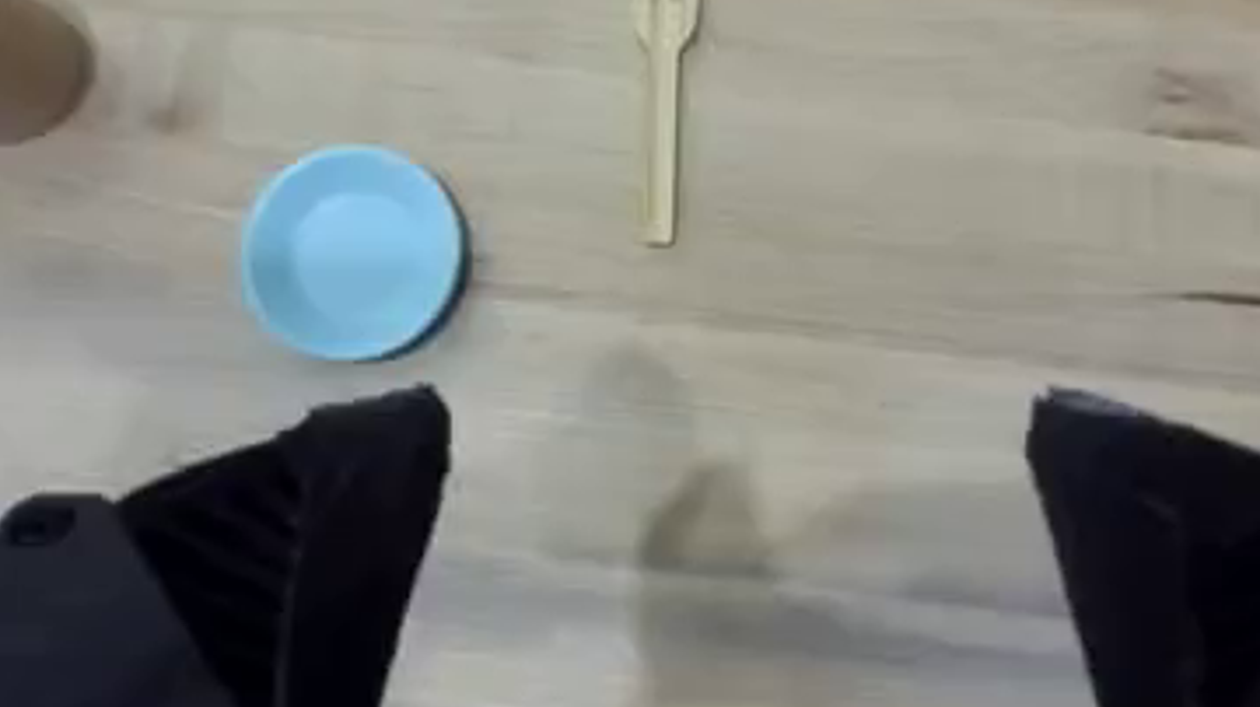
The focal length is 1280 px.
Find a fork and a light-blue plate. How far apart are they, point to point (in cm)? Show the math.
Fork: pixel (666, 1), depth ≈ 47.7 cm
Light-blue plate: pixel (355, 236), depth ≈ 46.4 cm
Difference in the image plane ≈ 14.3 cm
Depth difference = 47.7 - 46.4 = 1.3 cm
Straight-line distance = sqrt(difference in the image plane^2 + depth difference^2) = sqrt(14.3^2 + 1.3^2) = 14.4 cm
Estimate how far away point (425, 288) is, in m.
0.458
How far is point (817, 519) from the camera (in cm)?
45.3
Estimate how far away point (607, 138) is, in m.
0.474
